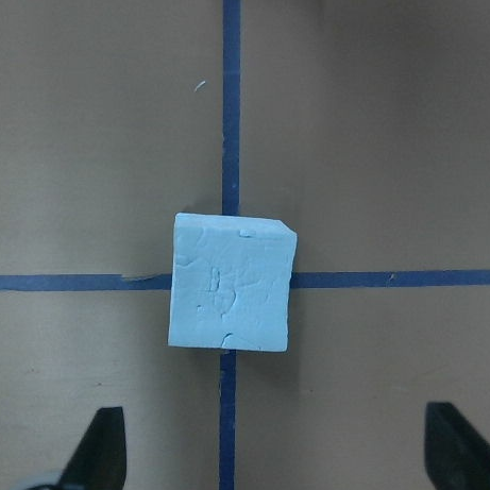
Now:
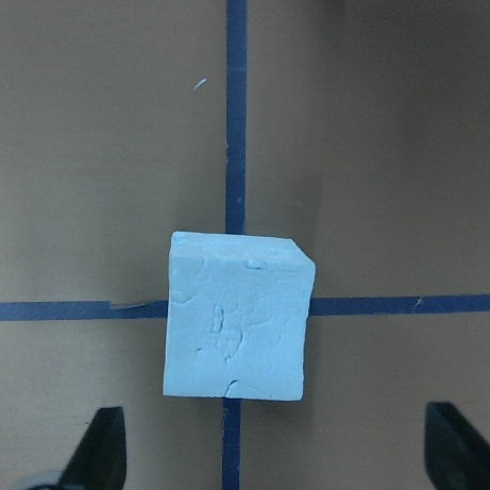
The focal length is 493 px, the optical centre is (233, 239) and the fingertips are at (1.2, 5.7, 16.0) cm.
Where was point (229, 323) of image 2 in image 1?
[224, 284]
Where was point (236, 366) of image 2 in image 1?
[230, 321]
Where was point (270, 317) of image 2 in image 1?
[259, 278]
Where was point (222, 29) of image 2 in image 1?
[220, 39]
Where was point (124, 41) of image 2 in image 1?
[136, 49]
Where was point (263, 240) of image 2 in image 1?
[254, 220]
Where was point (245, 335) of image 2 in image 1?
[238, 294]
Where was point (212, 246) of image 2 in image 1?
[210, 221]
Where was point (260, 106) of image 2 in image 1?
[252, 105]
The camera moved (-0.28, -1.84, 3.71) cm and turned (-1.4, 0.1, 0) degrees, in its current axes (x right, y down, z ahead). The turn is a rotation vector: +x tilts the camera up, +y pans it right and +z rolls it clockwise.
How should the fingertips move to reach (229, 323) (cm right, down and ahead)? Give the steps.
In image 1: (224, 284)
Lens distortion: small
Without the rotation = (224, 284) rotated by (1.4, -0.1, 0) degrees = (223, 272)
Shift in y = 272 - 323 = -51 px
Pixels from centre = 272 - 239 = 33 px
Depth = (focal length · move down - pixels from centre · move ahead) / shift = (493 · (-1.84) - 33 · 3.71) / (-51) = (-907.12 - 122.43) / (-51) = -1029.55 / (-51) = 20.2 cm
Right of the camera = (x - centre x) · depth / focal length = (229 - 233) · 20.2 / 493 = -0.2 cm
Down from the camera = (y - centre y) · depth / focal length = (323 - 239) · 20.2 / 493 = 3.4 cm
From the fingertips = (right, down, depth) - fingertips = (-0.2, 3.4, 20.2) - (1.2, 5.7, 16.0) = (-1.4, -2.3, 4.2) cm
Between the fingers? no
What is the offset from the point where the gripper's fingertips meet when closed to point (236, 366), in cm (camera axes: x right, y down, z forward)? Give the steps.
In image 1: (230, 321)
Lens distortion: small
Without the rotation = (230, 321) rotated by (1.4, -0.1, 0) degrees = (229, 309)
Shift in y = 309 - 366 = -57 px
Pixels from centre = 309 - 239 = 70 px
Depth = (focal length · move down - pixels from centre · move ahead) / shift = (493 · (-1.84) - 70 · 3.71) / (-57) = (-907.12 - 259.7) / (-57) = -1166.82 / (-57) = 20.5 cm
Right of the camera = (x - centre x) · depth / focal length = (236 - 233) · 20.5 / 493 = 0.1 cm
Down from the camera = (y - centre y) · depth / focal length = (366 - 239) · 20.5 / 493 = 5.3 cm
From the fingertips = (right, down, depth) - fingertips = (0.1, 5.3, 20.5) - (1.2, 5.7, 16.0) = (-1.1, -0.4, 4.5) cm
Between the fingers? no
